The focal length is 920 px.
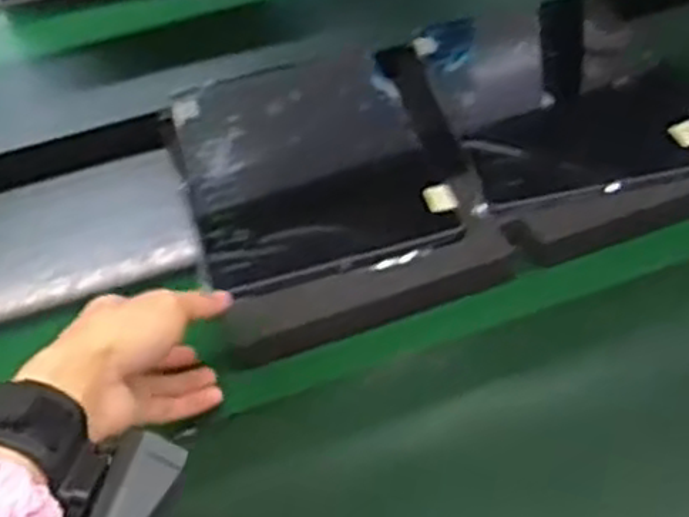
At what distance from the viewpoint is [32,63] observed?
0.94 metres

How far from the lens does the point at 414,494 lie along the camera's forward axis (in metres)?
0.50

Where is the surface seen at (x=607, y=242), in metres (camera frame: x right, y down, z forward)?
(0.171, -0.010, 0.593)

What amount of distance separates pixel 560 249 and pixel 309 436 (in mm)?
201

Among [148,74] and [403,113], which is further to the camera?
[148,74]

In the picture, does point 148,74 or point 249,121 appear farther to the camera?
point 148,74

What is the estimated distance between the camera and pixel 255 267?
0.59m

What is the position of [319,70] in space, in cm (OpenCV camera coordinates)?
(-2.1, -15.7, 75.8)

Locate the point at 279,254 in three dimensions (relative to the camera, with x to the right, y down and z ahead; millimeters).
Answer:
(-42, -3, 596)

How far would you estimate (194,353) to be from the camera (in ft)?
1.85

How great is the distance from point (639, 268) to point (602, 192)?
0.06m

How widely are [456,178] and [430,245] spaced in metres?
0.07

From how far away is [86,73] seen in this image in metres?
0.94

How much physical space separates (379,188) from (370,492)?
0.694ft

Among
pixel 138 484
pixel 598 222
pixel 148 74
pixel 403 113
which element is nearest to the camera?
pixel 138 484

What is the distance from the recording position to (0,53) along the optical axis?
94.5cm

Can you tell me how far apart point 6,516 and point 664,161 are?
45.4 centimetres

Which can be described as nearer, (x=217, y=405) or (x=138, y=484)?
(x=138, y=484)

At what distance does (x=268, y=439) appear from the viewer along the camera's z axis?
0.54 meters

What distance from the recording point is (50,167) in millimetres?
760

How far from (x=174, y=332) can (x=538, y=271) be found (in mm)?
249

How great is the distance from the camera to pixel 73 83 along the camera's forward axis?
3.067 ft

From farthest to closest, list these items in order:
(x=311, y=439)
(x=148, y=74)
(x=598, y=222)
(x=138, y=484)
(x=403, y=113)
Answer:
(x=148, y=74) → (x=403, y=113) → (x=598, y=222) → (x=311, y=439) → (x=138, y=484)
